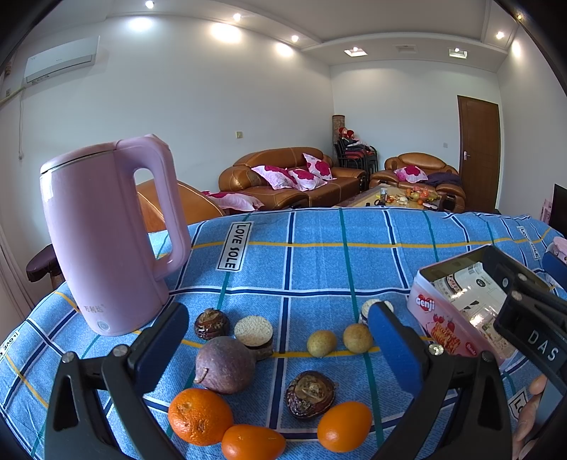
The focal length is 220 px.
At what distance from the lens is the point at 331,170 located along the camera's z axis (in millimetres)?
3265

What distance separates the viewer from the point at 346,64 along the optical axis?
3.214 metres

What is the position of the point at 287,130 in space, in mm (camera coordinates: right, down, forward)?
(151, -1719, 3010)

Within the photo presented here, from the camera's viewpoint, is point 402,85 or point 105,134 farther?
point 402,85

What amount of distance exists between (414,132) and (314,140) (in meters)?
1.923

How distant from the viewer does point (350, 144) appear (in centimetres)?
345.1

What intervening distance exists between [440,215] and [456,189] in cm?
299.9

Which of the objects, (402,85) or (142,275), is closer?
(142,275)

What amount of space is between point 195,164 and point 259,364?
2.340 metres

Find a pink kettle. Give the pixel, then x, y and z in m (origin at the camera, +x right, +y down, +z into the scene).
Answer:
(106, 240), at (-0.176, -0.002, 0.172)

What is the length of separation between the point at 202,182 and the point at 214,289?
2.253 metres

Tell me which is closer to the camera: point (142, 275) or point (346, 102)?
point (142, 275)

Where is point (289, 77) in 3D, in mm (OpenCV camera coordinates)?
(194, -2671, 2765)

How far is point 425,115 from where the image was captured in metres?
2.732

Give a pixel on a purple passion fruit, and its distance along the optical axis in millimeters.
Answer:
(224, 364), 130 millimeters

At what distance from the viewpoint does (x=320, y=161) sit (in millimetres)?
2962

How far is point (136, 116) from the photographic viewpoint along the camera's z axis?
1.483 meters

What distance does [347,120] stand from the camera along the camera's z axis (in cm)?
377.5

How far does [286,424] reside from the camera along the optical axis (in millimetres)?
118
